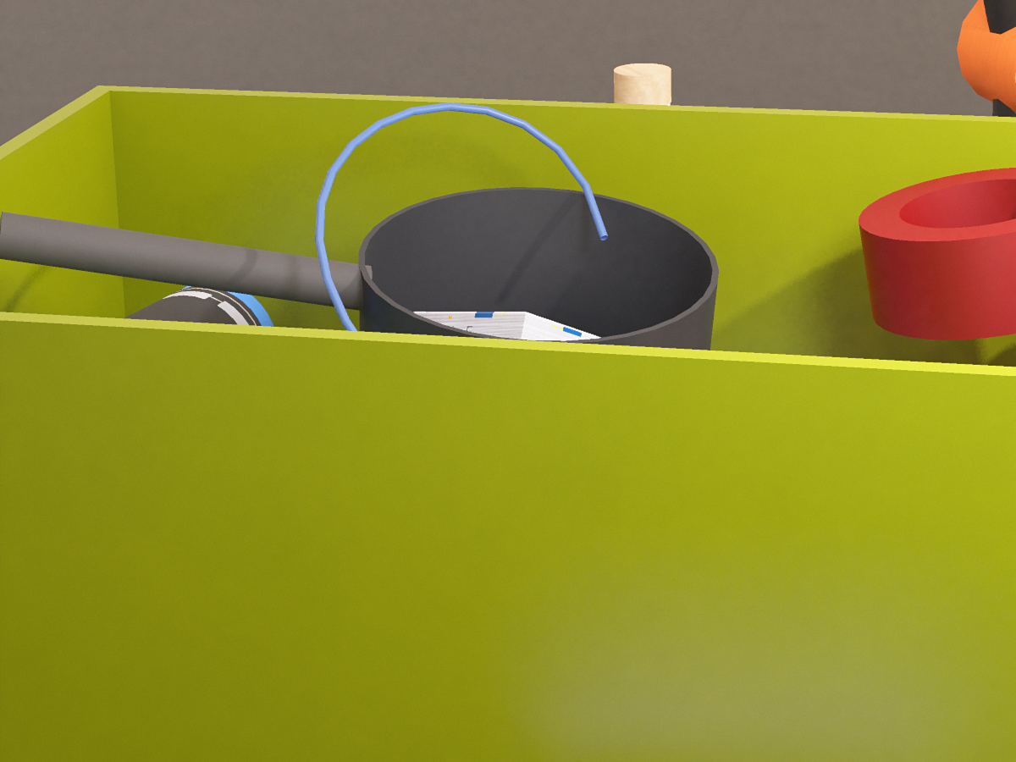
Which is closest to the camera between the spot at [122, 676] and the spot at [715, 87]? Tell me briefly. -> Closer: the spot at [122, 676]
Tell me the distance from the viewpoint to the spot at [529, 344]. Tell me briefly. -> 4 ft or so.
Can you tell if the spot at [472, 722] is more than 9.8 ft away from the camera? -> no
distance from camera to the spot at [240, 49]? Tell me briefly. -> It's 9 ft away.
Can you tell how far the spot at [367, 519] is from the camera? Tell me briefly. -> The camera is 4 ft from the spot at [367, 519].
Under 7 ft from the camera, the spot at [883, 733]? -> yes
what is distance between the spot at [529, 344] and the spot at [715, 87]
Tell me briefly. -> Approximately 5 ft.
